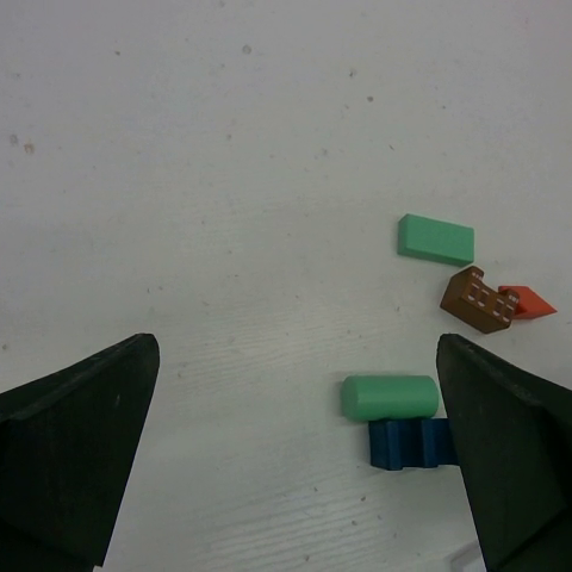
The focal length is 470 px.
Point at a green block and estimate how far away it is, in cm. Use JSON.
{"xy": [426, 238], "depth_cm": 35.5}
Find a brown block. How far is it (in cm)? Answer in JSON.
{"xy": [486, 309], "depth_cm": 33.5}
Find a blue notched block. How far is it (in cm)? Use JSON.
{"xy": [402, 443], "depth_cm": 29.6}
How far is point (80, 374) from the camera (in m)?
0.11
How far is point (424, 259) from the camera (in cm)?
36.4
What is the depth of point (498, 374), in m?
0.10
